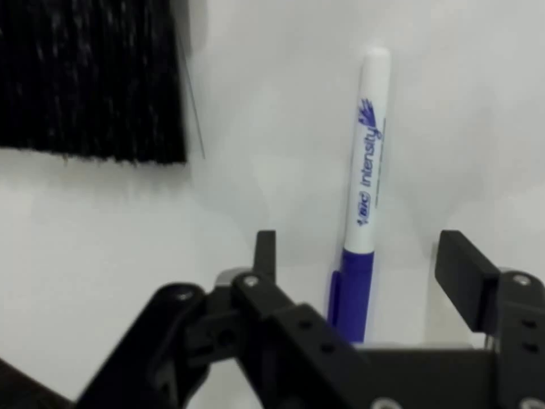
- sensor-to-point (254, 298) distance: 113 millimetres.
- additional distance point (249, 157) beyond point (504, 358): 77 millimetres.
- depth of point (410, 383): 84 millimetres.
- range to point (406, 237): 164 millimetres.
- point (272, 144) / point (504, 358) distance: 102 millimetres.
